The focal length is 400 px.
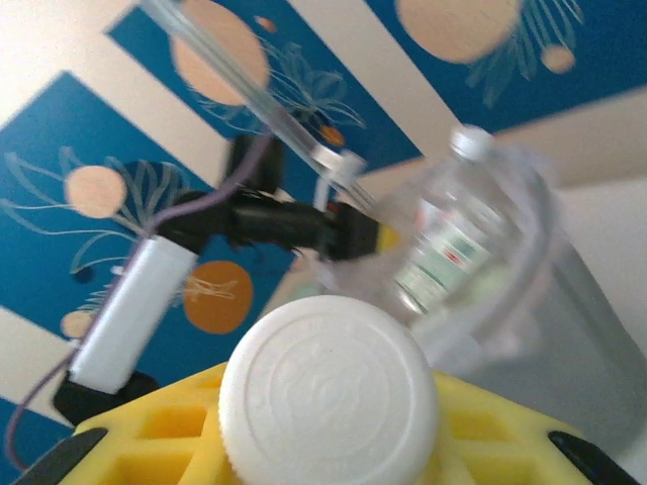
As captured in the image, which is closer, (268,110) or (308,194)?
(268,110)

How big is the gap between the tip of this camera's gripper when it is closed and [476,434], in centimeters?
3.9

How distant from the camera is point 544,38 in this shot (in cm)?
51.3

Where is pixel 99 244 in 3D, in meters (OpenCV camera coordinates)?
(-0.430, 0.003, 0.764)

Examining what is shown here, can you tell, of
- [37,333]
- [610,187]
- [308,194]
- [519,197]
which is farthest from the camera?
[308,194]

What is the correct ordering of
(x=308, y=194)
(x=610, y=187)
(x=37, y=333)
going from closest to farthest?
(x=610, y=187) < (x=37, y=333) < (x=308, y=194)

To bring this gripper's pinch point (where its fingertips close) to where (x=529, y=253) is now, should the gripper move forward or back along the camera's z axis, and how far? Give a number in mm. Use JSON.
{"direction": "forward", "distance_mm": 170}

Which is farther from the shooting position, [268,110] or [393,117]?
[268,110]

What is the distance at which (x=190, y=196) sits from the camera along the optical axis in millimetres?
432

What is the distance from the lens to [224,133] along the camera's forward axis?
35.55 inches

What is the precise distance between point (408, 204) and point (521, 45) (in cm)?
30.0

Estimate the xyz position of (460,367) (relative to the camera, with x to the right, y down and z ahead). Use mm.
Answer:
(97, 87, 275)

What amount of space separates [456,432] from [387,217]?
41.5 centimetres

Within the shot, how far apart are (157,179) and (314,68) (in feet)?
1.29

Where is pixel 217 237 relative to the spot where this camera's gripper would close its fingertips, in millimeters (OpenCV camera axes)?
(-232, -44, 789)

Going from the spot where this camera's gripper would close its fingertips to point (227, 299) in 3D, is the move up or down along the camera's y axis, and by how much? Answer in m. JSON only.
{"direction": "down", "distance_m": 0.094}

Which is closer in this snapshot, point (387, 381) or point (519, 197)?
point (387, 381)

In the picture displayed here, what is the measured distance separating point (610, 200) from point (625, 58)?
20.4 cm

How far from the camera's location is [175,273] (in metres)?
0.44

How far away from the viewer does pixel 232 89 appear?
35.95 inches

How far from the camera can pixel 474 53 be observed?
0.58 m

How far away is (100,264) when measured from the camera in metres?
0.76

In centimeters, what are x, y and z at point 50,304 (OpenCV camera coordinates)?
(-49.6, 11.4, 71.9)

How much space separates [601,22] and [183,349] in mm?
870

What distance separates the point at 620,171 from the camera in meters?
0.61

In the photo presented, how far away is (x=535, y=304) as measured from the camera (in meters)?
0.27

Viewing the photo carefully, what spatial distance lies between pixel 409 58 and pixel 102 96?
59.1cm
